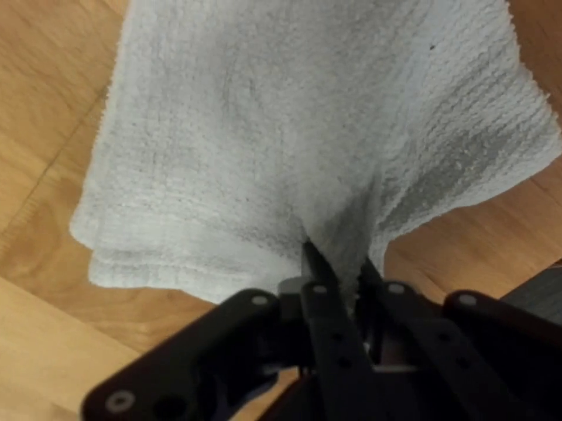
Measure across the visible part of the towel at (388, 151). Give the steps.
Actual size: about 18.4 cm
Edges: (92, 151), (561, 151)
Size in the image = 561 - 92 = 469 px
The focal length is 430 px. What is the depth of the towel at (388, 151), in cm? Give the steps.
Depth = focal length * actual size / size in the image = 430 * 18.4 / 469 = 16.9 cm
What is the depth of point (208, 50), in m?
0.16
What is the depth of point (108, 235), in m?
0.19
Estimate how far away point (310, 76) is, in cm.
15.7
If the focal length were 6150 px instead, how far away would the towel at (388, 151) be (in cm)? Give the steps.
Depth = focal length * actual size / size in the image = 6150 * 18.4 / 469 = 241.3 cm
